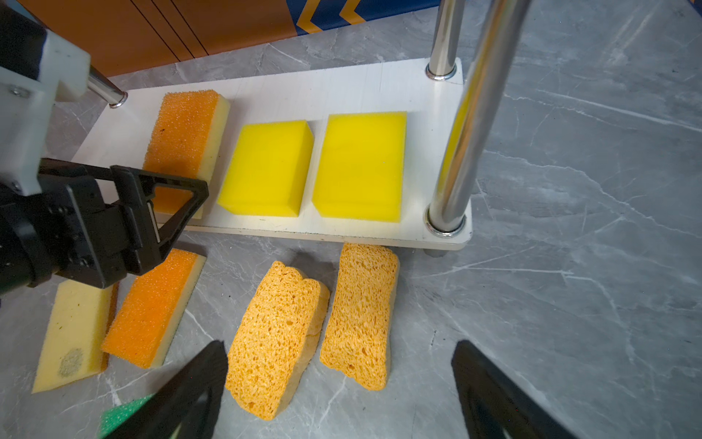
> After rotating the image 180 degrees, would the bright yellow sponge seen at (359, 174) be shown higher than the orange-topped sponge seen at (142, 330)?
no
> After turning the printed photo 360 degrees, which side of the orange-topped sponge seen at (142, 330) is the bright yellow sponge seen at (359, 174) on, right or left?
right
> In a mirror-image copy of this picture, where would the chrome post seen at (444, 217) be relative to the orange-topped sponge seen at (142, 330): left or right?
left
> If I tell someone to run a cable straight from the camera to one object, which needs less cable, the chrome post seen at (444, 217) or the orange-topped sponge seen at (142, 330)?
the chrome post
